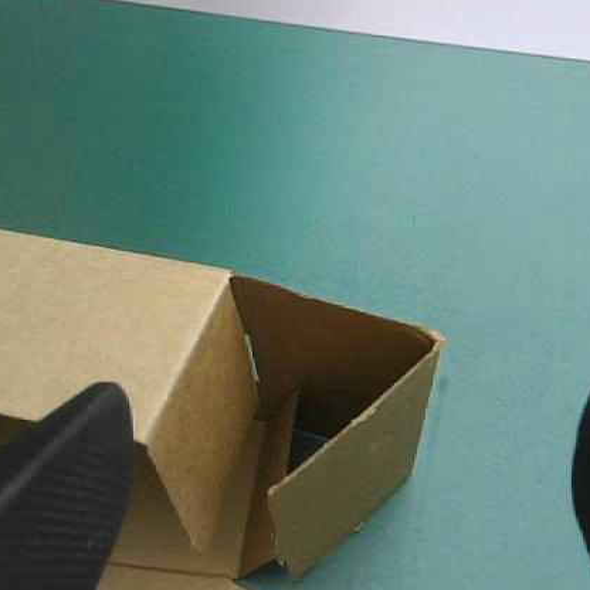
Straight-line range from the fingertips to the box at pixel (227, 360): 9.6 inches.
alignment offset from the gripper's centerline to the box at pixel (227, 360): Left: 2.5 inches; down: 4.2 inches.
